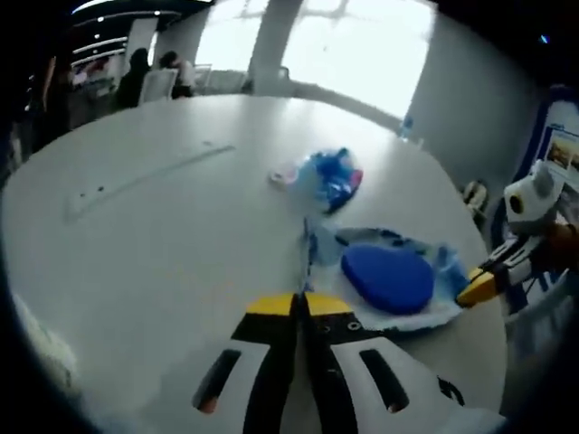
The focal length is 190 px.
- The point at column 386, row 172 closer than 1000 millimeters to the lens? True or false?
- true
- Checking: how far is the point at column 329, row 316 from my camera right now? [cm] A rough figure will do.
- Maybe 8 centimeters.
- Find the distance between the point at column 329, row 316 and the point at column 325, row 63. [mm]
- Estimated: 2463 millimeters.
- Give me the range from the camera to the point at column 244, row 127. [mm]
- Estimated at 414 millimeters.
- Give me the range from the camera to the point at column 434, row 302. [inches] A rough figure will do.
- 5 inches.
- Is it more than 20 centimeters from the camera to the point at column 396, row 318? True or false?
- false
